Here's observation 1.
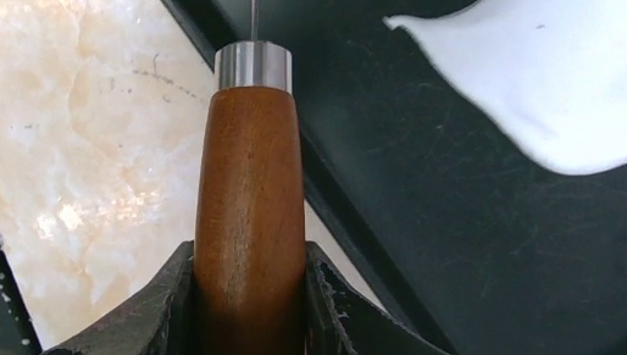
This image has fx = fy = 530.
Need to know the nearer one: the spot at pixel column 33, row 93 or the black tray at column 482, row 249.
The spot at pixel column 33, row 93.
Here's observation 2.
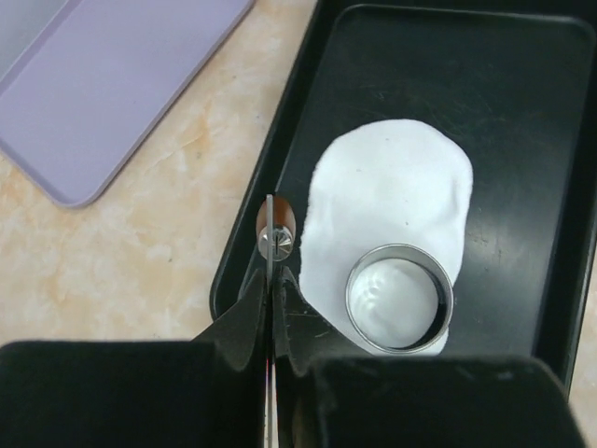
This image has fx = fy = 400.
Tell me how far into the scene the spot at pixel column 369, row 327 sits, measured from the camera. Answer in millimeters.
Approx. 297 mm.
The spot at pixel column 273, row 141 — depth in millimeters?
Approx. 338 mm.
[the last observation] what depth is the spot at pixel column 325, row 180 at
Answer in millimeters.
Approx. 330 mm.
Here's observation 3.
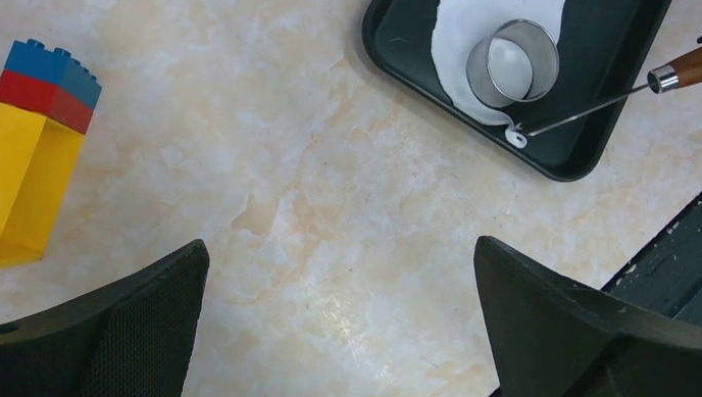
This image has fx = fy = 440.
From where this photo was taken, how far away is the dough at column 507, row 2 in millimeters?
Approx. 398 mm.
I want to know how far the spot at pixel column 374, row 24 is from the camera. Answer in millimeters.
Approx. 361 mm.
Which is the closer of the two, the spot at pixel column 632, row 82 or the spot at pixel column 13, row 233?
The spot at pixel column 13, row 233.
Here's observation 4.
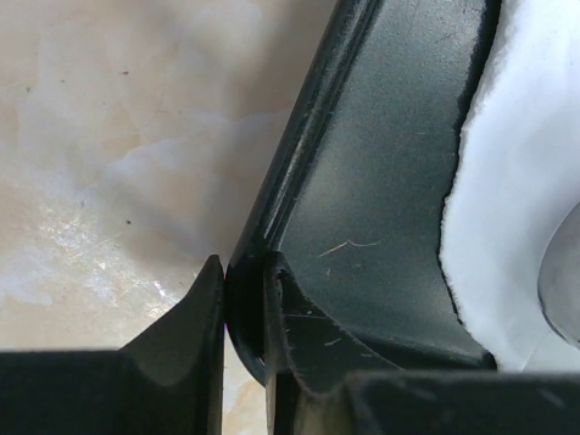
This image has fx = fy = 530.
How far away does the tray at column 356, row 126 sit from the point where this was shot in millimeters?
Approx. 146 mm.
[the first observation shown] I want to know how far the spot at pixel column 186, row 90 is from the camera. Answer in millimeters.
Approx. 226 mm.
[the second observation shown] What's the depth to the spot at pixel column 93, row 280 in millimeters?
Approx. 360 mm.
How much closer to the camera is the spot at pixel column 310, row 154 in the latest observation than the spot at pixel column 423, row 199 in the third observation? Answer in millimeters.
232 mm.
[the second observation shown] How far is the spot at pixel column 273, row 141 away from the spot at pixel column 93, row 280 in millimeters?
Approx. 208 mm.
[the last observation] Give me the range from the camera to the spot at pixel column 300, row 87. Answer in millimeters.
Approx. 139 mm.
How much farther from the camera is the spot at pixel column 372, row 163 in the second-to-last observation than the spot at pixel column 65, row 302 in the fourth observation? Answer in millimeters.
220 mm.
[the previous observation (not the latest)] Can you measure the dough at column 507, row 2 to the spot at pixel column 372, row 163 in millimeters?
Approx. 196 mm.
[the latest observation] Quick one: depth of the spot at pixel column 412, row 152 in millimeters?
Approx. 152 mm.
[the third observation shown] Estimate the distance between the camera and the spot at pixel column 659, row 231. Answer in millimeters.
Approx. 430 mm.
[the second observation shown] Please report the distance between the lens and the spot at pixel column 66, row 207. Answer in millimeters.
Approx. 378 mm.
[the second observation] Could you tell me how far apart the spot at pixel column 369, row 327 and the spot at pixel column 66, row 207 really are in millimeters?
Approx. 303 mm.
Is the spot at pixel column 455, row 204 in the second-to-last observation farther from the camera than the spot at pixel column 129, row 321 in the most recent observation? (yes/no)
Yes.
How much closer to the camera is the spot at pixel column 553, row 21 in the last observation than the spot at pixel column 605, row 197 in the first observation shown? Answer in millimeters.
128 mm.
